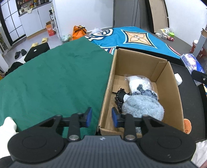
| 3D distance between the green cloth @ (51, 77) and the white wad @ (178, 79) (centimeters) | 45 |
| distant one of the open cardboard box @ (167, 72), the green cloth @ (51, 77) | green cloth |
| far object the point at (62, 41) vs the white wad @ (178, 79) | point at (62, 41) |
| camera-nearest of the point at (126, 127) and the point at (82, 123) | point at (126, 127) |
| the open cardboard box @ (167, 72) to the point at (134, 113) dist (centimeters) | 16 |
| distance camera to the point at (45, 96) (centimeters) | 27 |
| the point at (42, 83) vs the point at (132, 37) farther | point at (132, 37) |
